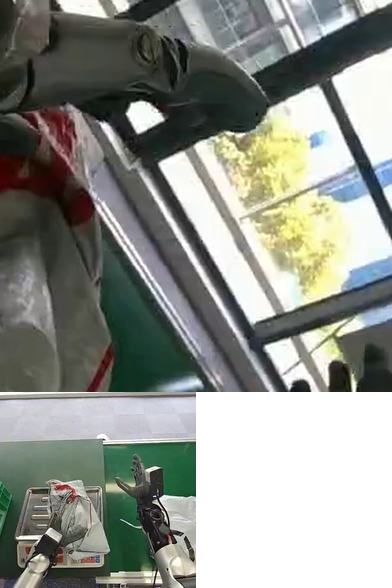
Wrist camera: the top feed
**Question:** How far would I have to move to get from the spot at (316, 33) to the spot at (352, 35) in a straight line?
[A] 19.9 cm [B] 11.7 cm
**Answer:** [B] 11.7 cm

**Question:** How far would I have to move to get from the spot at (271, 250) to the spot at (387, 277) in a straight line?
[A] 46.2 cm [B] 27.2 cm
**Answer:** [A] 46.2 cm

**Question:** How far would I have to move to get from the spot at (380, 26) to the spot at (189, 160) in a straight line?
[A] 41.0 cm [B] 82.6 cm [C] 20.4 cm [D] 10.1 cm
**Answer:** [B] 82.6 cm

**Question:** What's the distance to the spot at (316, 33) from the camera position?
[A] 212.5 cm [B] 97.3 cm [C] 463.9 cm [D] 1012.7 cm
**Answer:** [A] 212.5 cm

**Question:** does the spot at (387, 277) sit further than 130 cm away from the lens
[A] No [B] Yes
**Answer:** [B] Yes

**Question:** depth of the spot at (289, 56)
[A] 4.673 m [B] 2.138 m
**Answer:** [B] 2.138 m

